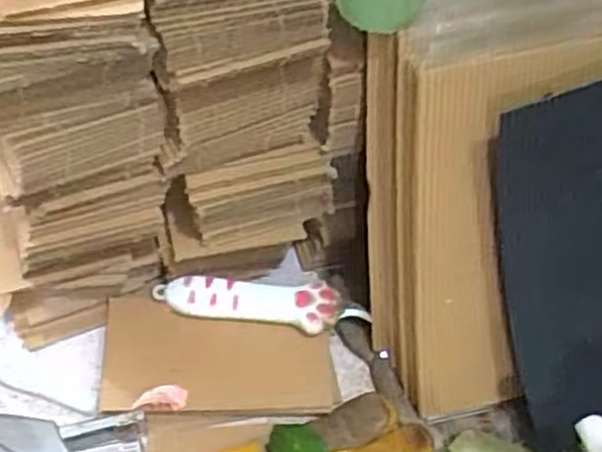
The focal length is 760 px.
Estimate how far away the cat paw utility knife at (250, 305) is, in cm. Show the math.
Opposite edges: (153, 298), (364, 309)
Actual size across the view ≈ 13.4 cm
Apparent size = sqrt((364 - 153)^2 + (309 - 298)^2) = 211 px
Distance = focal length * actual size / apparent size = 760 * 13.4 / 211 = 48.3 cm
